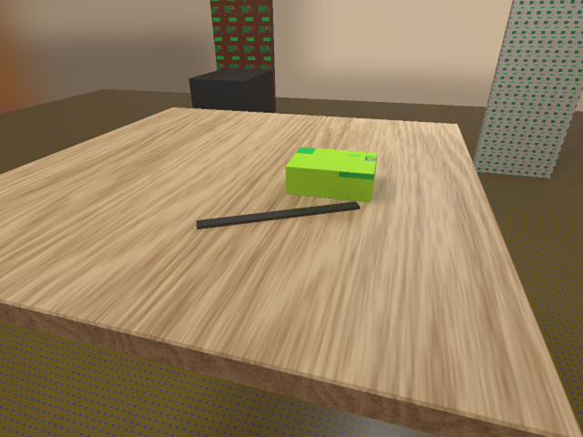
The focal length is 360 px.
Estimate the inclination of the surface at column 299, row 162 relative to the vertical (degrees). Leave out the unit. 89
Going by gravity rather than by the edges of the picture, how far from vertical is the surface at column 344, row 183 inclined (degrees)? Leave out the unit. 0
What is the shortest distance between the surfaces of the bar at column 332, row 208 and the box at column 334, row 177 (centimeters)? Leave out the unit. 0.9
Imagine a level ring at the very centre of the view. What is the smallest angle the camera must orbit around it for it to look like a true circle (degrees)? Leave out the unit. 61
